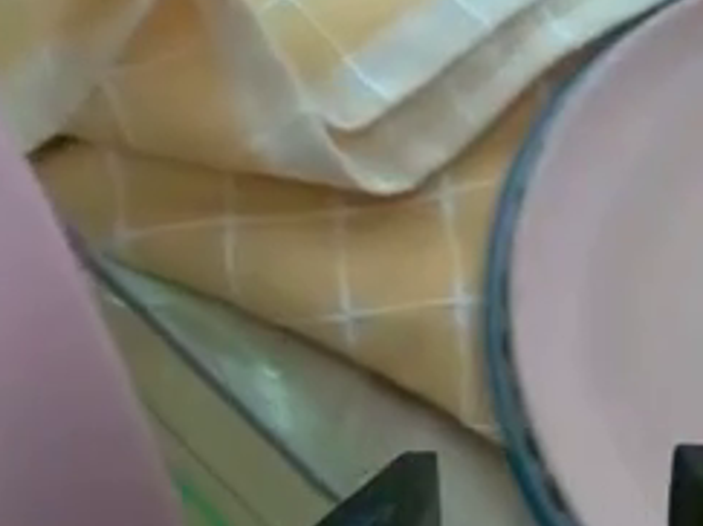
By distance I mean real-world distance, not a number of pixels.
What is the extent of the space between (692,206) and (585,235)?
0.117 feet

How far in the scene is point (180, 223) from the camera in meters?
0.271

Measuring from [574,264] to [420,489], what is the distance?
16.9cm

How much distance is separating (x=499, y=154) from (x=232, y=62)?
0.076 m

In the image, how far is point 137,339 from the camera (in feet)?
0.921

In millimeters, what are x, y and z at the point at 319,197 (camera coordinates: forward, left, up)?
(267, 8, 18)

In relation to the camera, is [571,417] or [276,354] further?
[276,354]

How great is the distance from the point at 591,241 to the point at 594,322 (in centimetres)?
2.2

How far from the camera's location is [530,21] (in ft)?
0.871

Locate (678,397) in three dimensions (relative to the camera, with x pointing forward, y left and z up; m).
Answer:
(0.247, -0.090, -0.037)

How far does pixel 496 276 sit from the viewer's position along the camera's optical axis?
0.804 feet

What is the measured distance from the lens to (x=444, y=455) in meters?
0.264

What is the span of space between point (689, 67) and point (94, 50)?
15.9cm

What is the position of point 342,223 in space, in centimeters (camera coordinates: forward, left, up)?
(26.4, 0.2, 1.0)

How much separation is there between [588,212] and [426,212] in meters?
0.045

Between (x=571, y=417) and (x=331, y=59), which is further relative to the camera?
(x=331, y=59)

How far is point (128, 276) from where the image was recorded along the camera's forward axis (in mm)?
285

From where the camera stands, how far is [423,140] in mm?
265

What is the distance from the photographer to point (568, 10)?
0.867 feet

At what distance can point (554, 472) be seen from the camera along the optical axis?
0.721ft
